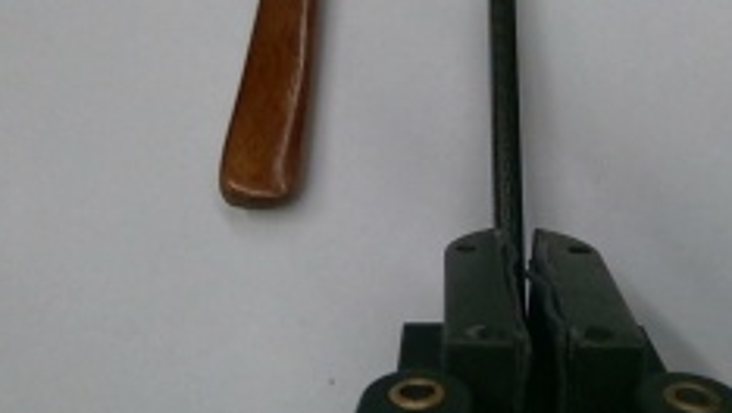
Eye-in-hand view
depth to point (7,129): 15.8 cm
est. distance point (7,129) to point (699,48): 14.9 cm
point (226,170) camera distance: 13.5 cm
